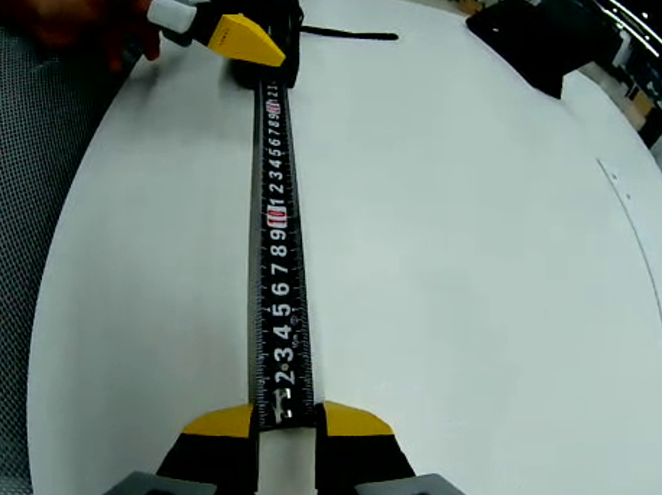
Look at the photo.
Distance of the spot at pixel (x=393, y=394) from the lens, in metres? That's 0.132 metres.
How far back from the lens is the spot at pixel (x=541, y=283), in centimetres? About 17.0 centimetres from the camera.
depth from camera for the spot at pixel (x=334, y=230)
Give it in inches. The spot at pixel (x=334, y=230) sits about 6.6 inches away.
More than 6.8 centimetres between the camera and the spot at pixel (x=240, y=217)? Yes
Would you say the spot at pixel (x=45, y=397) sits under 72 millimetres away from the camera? No
